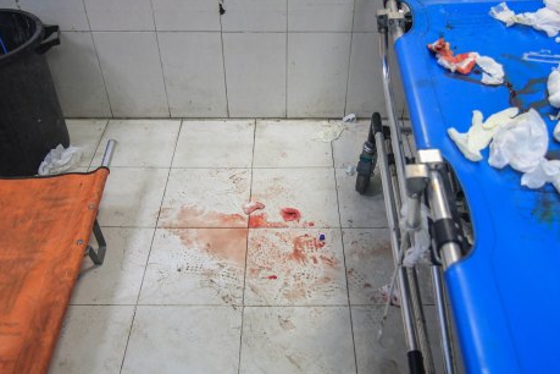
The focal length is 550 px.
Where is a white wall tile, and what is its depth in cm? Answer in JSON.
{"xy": [132, 73], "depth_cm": 221.3}
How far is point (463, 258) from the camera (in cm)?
98.4
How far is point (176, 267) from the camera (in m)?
1.75
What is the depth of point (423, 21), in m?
1.47
